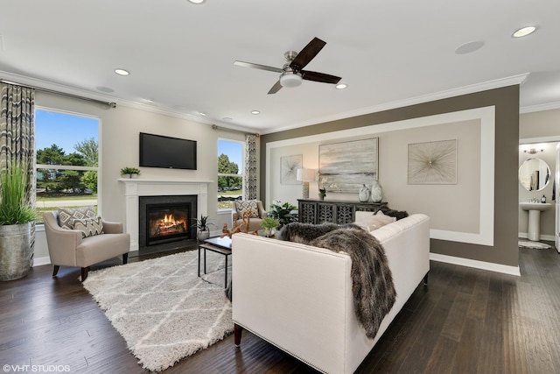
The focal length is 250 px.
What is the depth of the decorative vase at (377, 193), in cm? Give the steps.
Edges: (376, 180), (376, 202)
True size ≈ 39.5 cm
Size in pixels = 202 − 180 = 22 px
Depth = focal length × true size / size in pixels = 250 × 39.5 / 22 = 448.9 cm
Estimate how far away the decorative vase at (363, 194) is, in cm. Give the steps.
Edges: (364, 184), (362, 202)
True size ≈ 33.6 cm
Size in pixels = √((364 − 362)² + (202 − 184)²) = 18 px
Depth = focal length × true size / size in pixels = 250 × 33.6 / 18 = 466.7 cm
